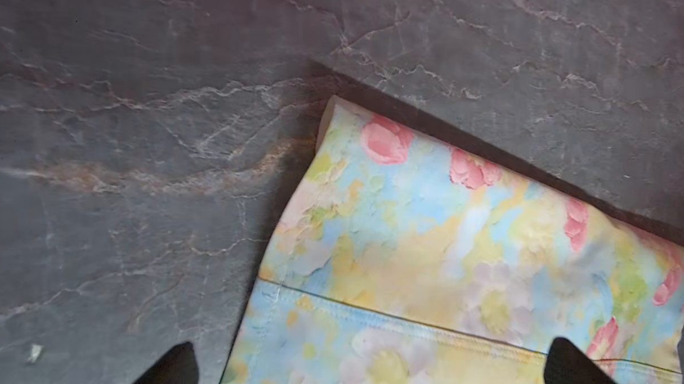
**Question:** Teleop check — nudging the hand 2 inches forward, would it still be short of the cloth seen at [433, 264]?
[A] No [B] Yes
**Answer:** [B] Yes

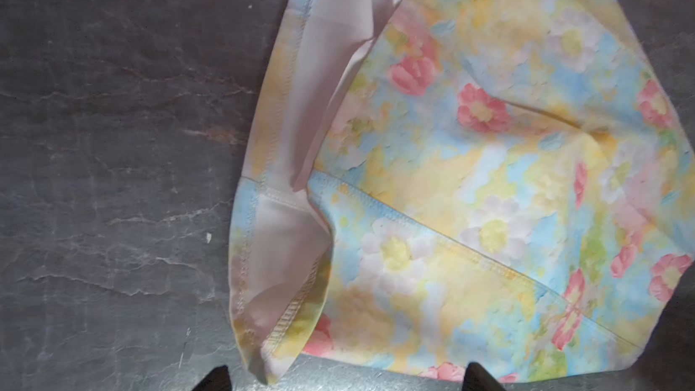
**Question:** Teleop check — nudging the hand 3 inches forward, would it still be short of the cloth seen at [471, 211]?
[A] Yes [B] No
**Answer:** [A] Yes

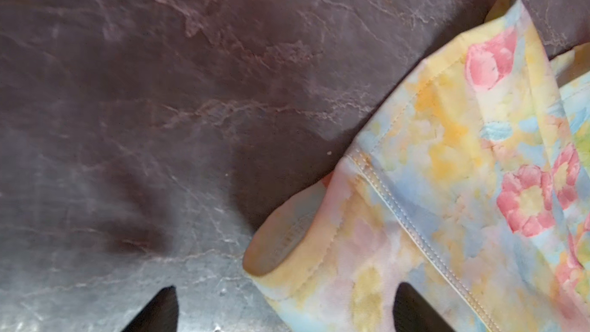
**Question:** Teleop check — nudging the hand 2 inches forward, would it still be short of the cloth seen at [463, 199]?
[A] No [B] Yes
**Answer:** [B] Yes

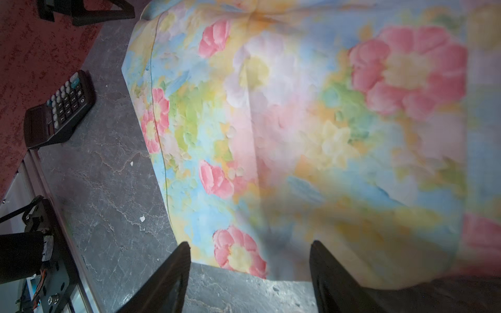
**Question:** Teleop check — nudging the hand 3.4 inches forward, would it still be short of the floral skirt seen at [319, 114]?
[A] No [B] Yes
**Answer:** [A] No

